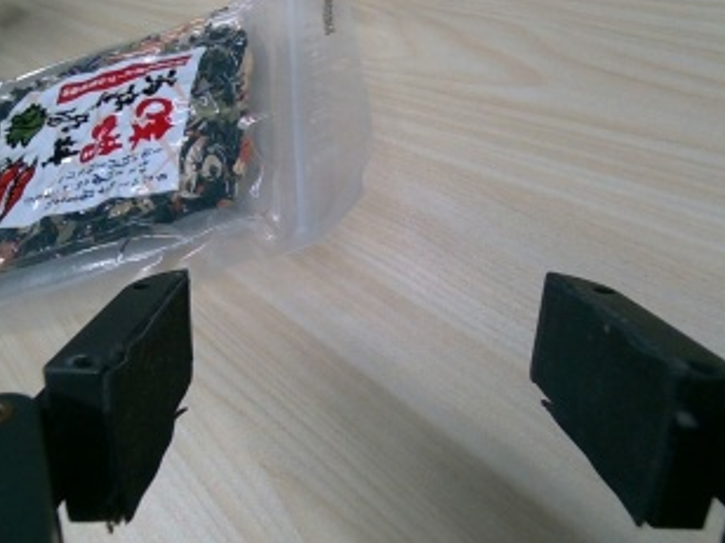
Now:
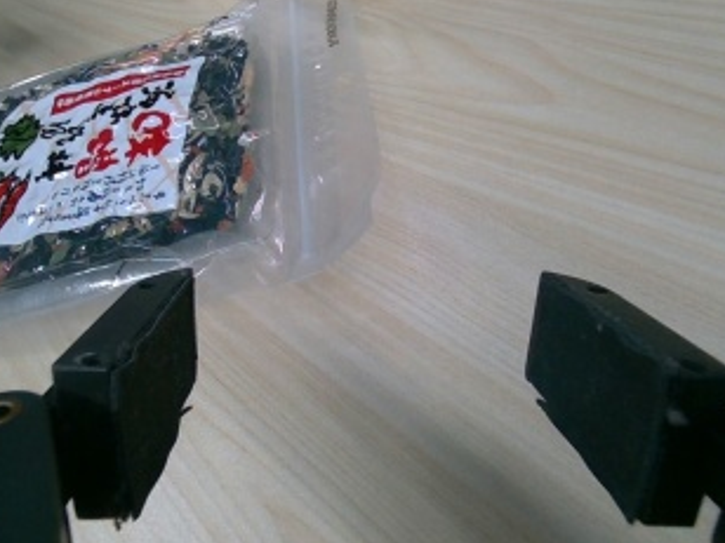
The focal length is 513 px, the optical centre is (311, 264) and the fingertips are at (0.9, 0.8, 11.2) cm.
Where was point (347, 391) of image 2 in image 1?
[341, 357]
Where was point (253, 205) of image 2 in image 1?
[251, 184]
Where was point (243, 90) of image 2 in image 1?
[242, 77]
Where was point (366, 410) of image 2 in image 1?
[358, 374]
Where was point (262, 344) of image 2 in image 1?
[259, 315]
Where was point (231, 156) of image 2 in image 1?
[231, 139]
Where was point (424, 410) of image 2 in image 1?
[415, 373]
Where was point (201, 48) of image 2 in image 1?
[202, 38]
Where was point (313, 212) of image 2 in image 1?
[308, 190]
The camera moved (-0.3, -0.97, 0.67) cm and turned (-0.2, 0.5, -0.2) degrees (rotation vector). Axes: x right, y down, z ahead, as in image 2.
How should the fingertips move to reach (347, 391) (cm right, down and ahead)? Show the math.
In image 1: (341, 357)
Lens distortion: small
With the camera's turn undone = (341, 357) rotated by (0.2, -0.5, 0.2) degrees = (336, 355)
Shift in y = 355 − 391 = -36 px
Pixels from centre = 355 − 264 = 91 px
Depth = (focal length × move down − pixels from centre × move ahead) ÷ shift = (513 × (-0.97) − 91 × 0.67) ÷ (-36) = (-497.61 − 60.97) ÷ (-36) = -558.58 ÷ (-36) = 15.5 cm
Right of the camera = (x − centre x) × depth ÷ focal length = (347 − 311) × 15.5 ÷ 513 = 1.1 cm
Down from the camera = (y − centre y) × depth ÷ focal length = (391 − 264) × 15.5 ÷ 513 = 3.8 cm
From the fingertips = (right, down, depth) − fingertips = (1.1, 3.8, 15.5) − (0.9, 0.8, 11.2) = (0.2, 3.0, 4.3) cm
Between the fingers? no
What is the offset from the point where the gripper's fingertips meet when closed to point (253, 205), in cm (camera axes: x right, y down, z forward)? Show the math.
In image 1: (251, 184)
Lens distortion: small
With the camera's turn undone = (251, 184) rotated by (0.2, -0.5, 0.2) degrees = (247, 182)
Shift in y = 182 − 205 = -23 px
Pixels from centre = 182 − 264 = -82 px
Depth = (focal length × move down − pixels from centre × move ahead) ÷ shift = (513 × (-0.97) − (-82) × 0.67) ÷ (-23) = (-497.61 − (-54.94)) ÷ (-23) = -442.67 ÷ (-23) = 19.2 cm
Right of the camera = (x − centre x) × depth ÷ focal length = (253 − 311) × 19.2 ÷ 513 = -2.2 cm
Down from the camera = (y − centre y) × depth ÷ focal length = (205 − 264) × 19.2 ÷ 513 = -2.2 cm
From the fingertips = (right, down, depth) − fingertips = (-2.2, -2.2, 19.2) − (0.9, 0.8, 11.2) = (-3.1, -3.0, 8.0) cm
Between the fingers? no
